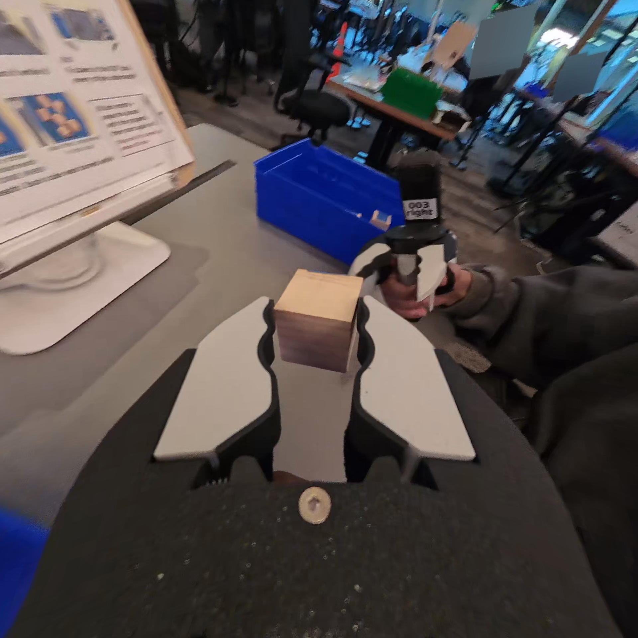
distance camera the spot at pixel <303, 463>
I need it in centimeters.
29.1
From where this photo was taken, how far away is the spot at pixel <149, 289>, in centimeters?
37.3
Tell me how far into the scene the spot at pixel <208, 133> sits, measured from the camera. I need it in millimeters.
708
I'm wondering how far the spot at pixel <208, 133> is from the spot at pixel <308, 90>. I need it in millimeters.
1828
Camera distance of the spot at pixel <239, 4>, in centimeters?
254.8
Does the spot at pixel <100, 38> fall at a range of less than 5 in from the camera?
No
